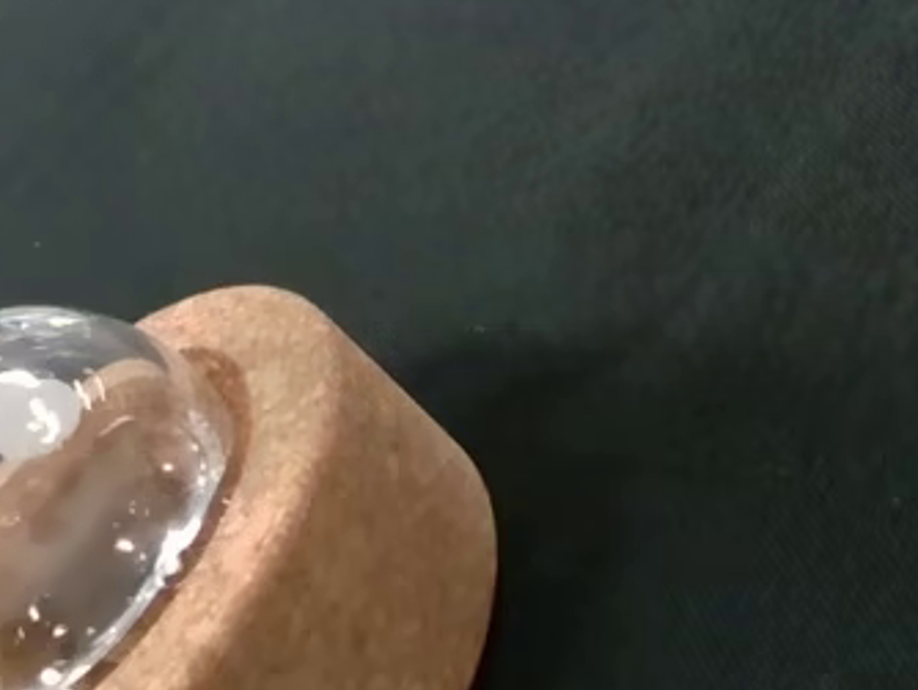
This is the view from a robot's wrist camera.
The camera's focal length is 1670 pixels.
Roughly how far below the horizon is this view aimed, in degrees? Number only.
31

